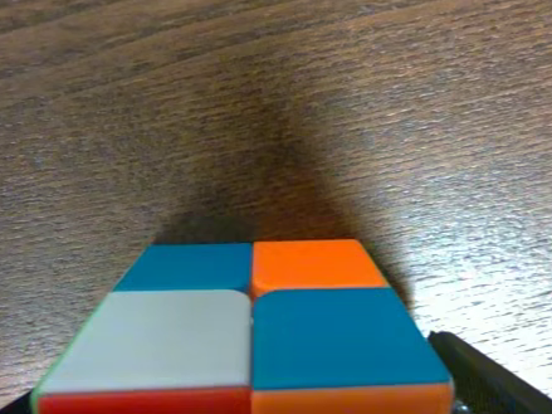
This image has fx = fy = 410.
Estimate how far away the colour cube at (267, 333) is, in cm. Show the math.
Actual size ≈ 5.0 cm
Opposite edges: (79, 333), (419, 333)
Size in the image = 419 − 79 = 340 px
Depth = focal length × actual size ÷ size in the image = 410 × 5.0 ÷ 340 = 6.0 cm
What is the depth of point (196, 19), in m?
0.08
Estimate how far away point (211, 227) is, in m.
0.09
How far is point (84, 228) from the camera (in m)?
0.09
